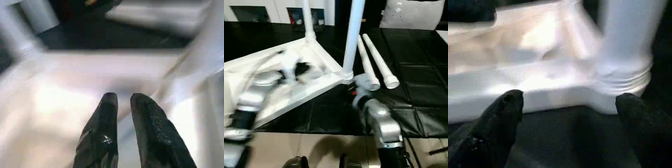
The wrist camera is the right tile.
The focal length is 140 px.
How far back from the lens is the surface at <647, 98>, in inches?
Approximately 7.7 inches.
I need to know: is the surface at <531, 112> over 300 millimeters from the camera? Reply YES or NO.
NO
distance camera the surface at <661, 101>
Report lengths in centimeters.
About 18.8 centimeters.
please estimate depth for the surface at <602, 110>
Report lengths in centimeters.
19.1 centimeters, roughly.
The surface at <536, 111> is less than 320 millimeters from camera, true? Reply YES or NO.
YES
